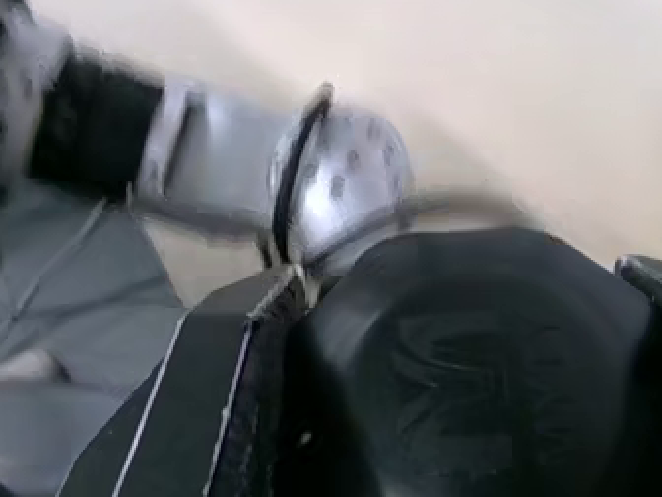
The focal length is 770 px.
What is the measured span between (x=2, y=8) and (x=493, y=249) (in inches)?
10.90

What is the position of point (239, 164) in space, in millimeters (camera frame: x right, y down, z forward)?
(-37, -34, 322)

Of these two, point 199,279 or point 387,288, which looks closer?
point 387,288

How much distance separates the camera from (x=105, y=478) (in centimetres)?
6.4

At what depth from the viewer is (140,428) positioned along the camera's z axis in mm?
67

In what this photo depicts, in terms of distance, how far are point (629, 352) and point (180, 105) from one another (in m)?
0.268

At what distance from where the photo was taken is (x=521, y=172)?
40.1 cm

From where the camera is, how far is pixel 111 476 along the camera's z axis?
0.064 meters

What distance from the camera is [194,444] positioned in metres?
0.064

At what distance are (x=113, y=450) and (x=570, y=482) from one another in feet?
0.132

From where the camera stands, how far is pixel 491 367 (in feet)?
0.249

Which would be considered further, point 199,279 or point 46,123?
point 199,279

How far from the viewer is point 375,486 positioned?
0.072m

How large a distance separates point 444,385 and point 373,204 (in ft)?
0.757

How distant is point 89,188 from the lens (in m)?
0.318

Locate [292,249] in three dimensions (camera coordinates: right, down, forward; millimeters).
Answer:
(-15, 0, 315)

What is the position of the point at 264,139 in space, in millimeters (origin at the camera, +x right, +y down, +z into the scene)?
(-27, -45, 324)

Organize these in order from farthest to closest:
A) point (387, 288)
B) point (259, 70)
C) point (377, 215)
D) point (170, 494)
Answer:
point (259, 70), point (377, 215), point (387, 288), point (170, 494)

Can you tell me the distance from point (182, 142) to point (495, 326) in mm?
258

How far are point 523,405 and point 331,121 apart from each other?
25.3 cm

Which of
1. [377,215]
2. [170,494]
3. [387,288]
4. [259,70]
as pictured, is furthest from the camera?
[259,70]

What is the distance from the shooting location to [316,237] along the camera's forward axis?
0.307 meters
